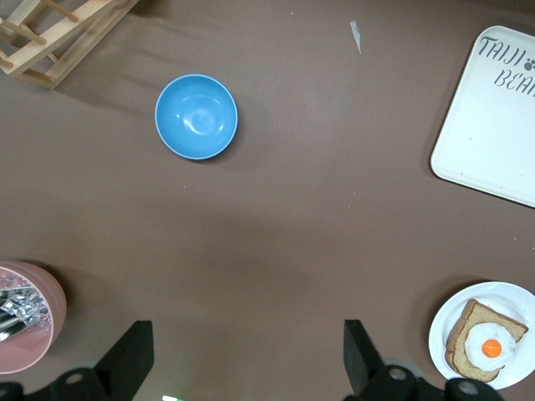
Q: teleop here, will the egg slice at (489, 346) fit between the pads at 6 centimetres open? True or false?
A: false
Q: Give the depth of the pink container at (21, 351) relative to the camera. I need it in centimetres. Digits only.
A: 58.7
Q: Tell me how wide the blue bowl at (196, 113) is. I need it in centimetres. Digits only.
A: 13.3
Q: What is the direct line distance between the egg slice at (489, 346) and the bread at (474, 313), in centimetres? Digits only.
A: 6.9
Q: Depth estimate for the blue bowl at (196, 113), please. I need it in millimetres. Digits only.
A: 553
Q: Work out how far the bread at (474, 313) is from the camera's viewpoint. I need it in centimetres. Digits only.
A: 57.5
